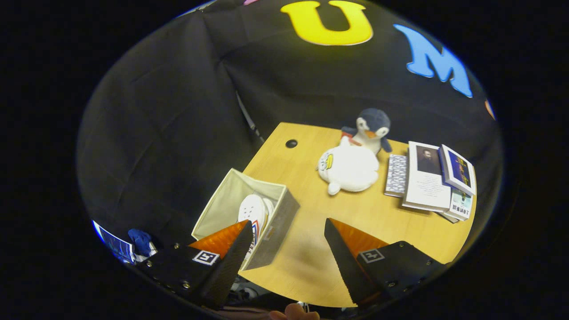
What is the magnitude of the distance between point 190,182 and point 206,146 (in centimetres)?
28.8

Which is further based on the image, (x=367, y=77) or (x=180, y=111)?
(x=180, y=111)

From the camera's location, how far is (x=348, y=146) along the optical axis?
41.8 cm

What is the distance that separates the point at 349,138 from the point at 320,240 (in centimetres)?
37.5

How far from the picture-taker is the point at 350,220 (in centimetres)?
38.7

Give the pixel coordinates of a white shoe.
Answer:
[252,213]

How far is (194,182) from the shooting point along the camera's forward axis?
800mm

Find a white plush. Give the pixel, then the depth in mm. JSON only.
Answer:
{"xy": [349, 169], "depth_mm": 387}

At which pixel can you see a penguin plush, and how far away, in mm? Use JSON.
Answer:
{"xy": [373, 126], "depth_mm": 351}

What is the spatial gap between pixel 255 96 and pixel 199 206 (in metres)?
0.913

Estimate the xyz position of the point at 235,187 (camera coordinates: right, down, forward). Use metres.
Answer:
(-0.165, 0.077, 0.423)

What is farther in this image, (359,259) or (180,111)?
(180,111)

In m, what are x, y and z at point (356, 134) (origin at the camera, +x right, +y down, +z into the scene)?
(0.228, -0.121, 0.444)

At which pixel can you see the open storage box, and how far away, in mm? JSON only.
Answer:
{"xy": [271, 222], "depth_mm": 284}

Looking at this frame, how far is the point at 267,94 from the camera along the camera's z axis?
2.359 ft

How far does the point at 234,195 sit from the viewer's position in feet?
1.394

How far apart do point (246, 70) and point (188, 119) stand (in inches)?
18.03

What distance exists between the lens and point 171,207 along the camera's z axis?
25.95 inches

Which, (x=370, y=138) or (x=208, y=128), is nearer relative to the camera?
(x=370, y=138)

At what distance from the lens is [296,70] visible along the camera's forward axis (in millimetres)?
513

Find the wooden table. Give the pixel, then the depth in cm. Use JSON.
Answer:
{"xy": [311, 267], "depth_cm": 31.6}

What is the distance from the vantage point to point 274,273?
1.062ft
